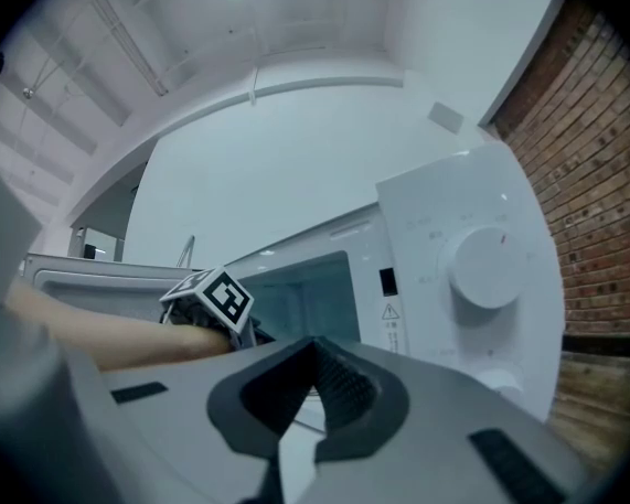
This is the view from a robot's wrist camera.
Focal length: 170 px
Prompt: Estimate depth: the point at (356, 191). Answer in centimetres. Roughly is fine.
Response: 74cm

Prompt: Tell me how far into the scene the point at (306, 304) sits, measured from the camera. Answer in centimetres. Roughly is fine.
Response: 49cm

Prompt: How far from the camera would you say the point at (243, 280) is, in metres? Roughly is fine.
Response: 0.26m

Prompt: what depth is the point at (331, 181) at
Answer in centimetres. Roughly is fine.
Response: 77cm

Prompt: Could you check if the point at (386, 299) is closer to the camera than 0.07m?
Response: no

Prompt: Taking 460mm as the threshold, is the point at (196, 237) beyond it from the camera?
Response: yes

